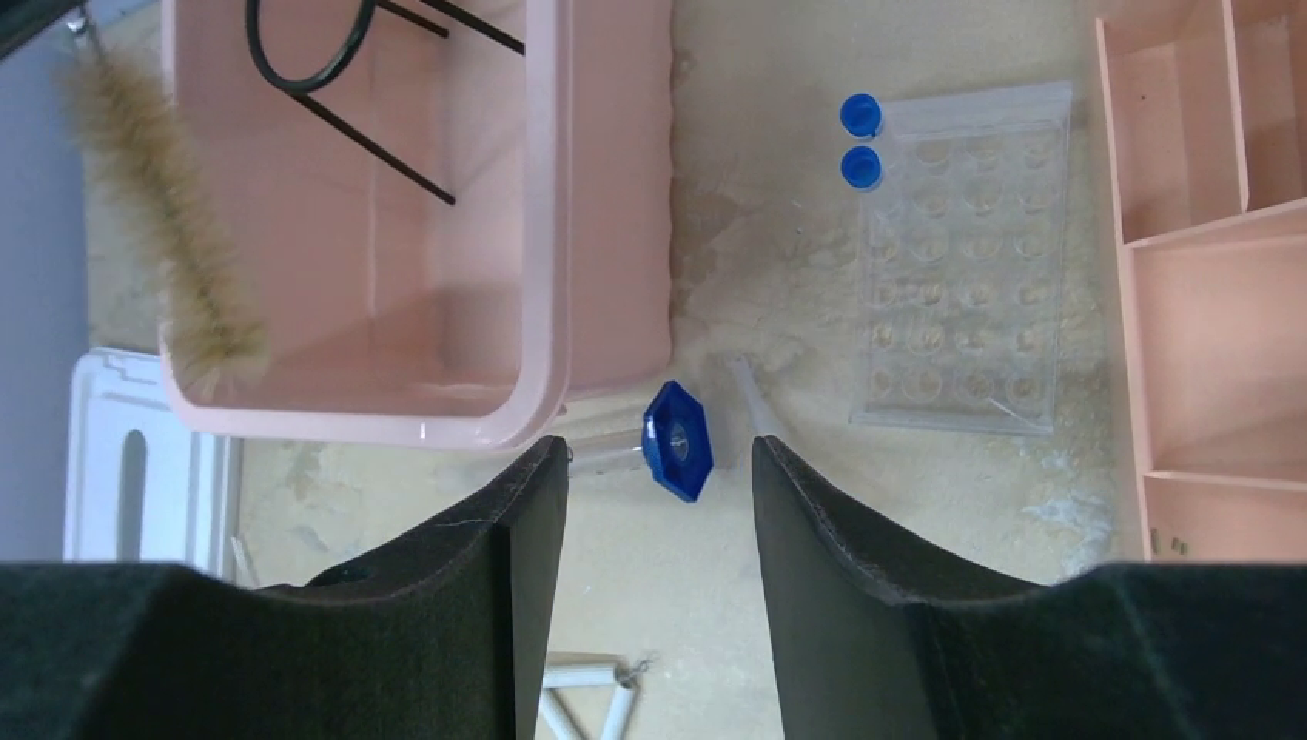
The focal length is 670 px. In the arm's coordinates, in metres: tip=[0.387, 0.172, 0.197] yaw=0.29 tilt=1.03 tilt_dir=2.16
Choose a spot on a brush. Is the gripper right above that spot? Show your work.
Brush: pixel (124, 114)
Going straight down, the gripper lands at: (836, 434)
Gap right in the image ≈ -0.128 m
Gap up in the image ≈ 0.084 m
Image right, in the arm's axes = (cos(yaw), sin(yaw)) = (cos(0.29), sin(0.29)) = (0.958, 0.286)
Image up, in the arm's axes = (-sin(yaw), cos(yaw)) = (-0.286, 0.958)
Move = gap right × image right + gap up × image up = -0.128 × (0.958, 0.286) + 0.084 × (-0.286, 0.958) = (-0.147, 0.044) m
Goal = tip + move = (0.387, 0.172) + (-0.147, 0.044) = (0.240, 0.216) m
Distance to move = √((-0.147)² + 0.044²) = 0.153 m
Lined up (within 0.02 m)? 0.153 ≥ 0.02, so no
